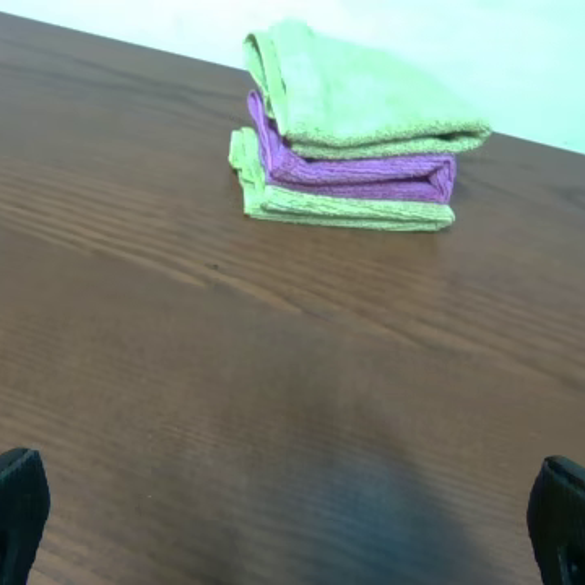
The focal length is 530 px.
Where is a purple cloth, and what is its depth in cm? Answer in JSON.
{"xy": [413, 177], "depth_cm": 37.6}
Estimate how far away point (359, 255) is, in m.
0.375
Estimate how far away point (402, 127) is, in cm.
34.5
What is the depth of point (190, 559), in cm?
21.4
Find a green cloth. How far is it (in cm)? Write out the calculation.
Location: (358, 106)
Opposite edges: (250, 71), (470, 149)
Size in pixels = √((470 − 250)² + (149 − 71)²) = 233 px
True size ≈ 16.3 cm
Depth = focal length × true size ÷ size in pixels = 530 × 16.3 ÷ 233 = 37.1 cm
